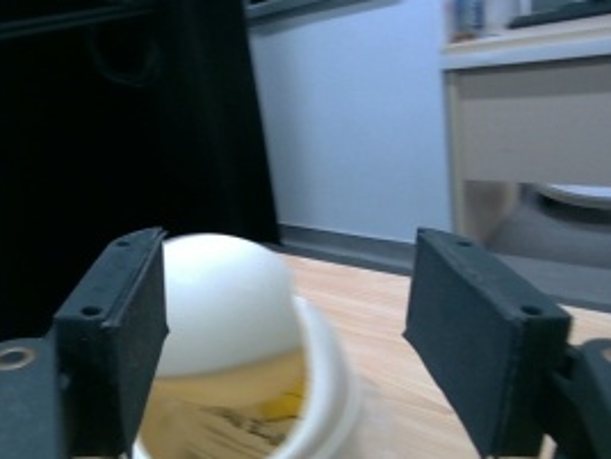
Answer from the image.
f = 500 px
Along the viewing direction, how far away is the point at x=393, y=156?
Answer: Approximately 1.73 meters
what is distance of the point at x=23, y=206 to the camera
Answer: Approximately 1.39 meters
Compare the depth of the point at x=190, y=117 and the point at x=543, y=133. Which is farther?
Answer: The point at x=190, y=117
